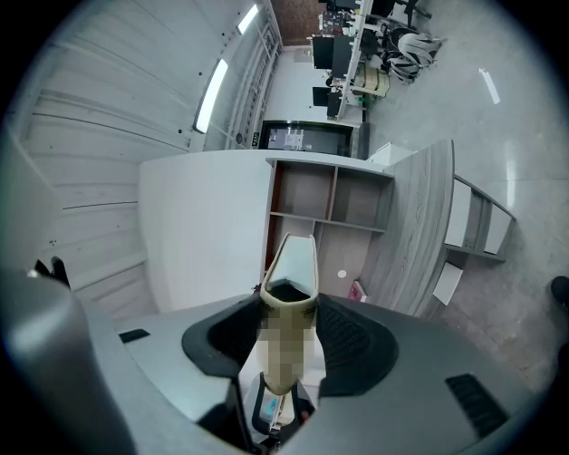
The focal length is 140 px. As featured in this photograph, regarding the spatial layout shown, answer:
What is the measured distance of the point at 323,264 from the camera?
77.2 centimetres

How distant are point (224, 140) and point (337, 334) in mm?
2752

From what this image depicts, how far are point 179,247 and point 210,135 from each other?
1.793 meters

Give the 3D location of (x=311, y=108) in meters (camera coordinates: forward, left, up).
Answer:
(2.625, -0.630, 2.852)

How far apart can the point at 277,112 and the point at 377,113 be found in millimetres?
2327

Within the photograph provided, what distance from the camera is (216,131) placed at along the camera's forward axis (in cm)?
181.3

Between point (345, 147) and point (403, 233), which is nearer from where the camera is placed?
point (403, 233)

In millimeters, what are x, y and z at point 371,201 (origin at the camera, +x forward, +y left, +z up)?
(666, -473, 142)

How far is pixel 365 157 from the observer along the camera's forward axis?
8.876ft

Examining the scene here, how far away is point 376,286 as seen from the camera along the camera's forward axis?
1.702 ft

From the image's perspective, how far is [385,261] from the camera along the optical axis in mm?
504

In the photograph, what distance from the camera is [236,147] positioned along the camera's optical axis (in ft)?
7.725

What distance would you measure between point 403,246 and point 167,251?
64.71 inches

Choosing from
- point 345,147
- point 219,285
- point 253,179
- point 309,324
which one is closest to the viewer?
point 309,324

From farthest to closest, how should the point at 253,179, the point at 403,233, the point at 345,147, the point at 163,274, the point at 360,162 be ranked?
1. the point at 345,147
2. the point at 163,274
3. the point at 253,179
4. the point at 360,162
5. the point at 403,233

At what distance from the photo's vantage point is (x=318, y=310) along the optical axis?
92 millimetres

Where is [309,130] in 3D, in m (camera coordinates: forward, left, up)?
(2.897, -0.601, 2.354)

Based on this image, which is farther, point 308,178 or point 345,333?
point 308,178

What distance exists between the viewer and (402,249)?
40.5cm

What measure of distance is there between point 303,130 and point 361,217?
3211mm

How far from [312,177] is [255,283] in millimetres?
753

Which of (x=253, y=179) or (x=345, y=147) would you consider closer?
(x=253, y=179)

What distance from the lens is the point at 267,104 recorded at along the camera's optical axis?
2.761m
